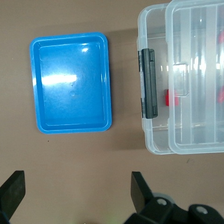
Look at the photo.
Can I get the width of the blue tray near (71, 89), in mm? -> 267mm or so.
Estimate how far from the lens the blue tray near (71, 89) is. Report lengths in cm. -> It's 65cm away.
